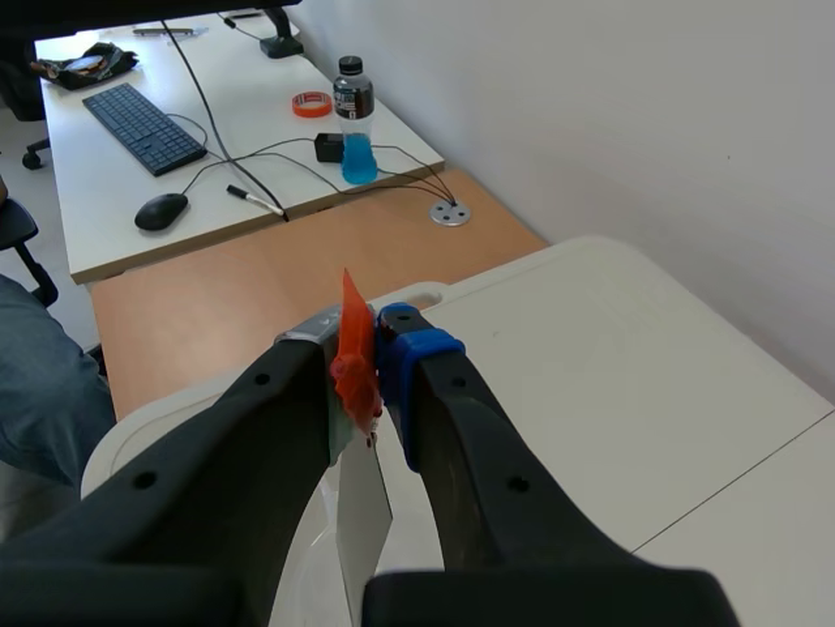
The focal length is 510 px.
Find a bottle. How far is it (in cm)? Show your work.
Position in the image: (352, 85)
Edges: (352, 56), (357, 184)
Size in pixels = sqrt((357 - 352)^2 + (184 - 56)^2) = 128 px
Actual size: about 22.5 cm
Distance from the camera = focal length * actual size / size in pixels = 510 * 22.5 / 128 = 89.6 cm
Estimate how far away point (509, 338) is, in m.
0.454
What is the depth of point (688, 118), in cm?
56.4
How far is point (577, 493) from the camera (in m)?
0.360
